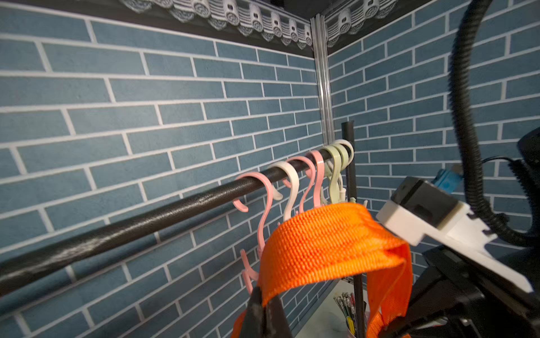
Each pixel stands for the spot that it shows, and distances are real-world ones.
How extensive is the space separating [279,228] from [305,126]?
0.605 m

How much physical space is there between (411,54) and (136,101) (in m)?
0.672

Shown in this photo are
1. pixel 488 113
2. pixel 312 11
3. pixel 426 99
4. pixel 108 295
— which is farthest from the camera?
pixel 312 11

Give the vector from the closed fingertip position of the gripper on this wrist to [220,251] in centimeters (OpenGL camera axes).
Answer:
(-10.5, -10.9, -36.6)

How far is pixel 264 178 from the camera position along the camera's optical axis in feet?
0.608

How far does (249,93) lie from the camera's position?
0.490 metres

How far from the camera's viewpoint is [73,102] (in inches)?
11.18

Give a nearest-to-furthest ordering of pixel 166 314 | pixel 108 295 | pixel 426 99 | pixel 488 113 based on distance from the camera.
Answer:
pixel 108 295 < pixel 166 314 < pixel 488 113 < pixel 426 99

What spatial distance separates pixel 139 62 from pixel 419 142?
70.5cm

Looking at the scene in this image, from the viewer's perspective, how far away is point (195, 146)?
0.406 m

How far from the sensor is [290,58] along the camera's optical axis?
581 millimetres

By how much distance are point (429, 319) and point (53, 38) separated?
0.537 m

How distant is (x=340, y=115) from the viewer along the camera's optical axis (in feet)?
2.242

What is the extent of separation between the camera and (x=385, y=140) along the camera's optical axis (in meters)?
0.603

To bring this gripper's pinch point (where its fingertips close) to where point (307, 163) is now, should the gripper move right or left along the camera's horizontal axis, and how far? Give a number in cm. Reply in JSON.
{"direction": "right", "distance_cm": 5.3}

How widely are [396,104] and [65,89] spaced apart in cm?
74.5

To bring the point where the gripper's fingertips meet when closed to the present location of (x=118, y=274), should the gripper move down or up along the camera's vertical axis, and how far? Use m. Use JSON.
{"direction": "down", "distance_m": 0.104}

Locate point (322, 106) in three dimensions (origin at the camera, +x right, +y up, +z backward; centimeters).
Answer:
(21.5, 25.4, -69.5)

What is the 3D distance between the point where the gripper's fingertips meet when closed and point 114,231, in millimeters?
99

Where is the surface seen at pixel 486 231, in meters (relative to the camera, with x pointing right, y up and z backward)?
(0.142, -0.030, -0.120)

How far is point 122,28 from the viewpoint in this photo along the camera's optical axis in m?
0.315

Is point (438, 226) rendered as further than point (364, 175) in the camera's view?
No

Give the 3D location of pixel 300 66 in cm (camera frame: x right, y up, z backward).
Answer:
(11.9, 34.8, -61.5)

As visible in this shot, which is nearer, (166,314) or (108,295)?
(108,295)

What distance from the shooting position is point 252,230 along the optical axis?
20.57 inches

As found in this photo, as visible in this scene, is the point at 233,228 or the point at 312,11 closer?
the point at 233,228

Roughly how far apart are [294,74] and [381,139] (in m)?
0.340
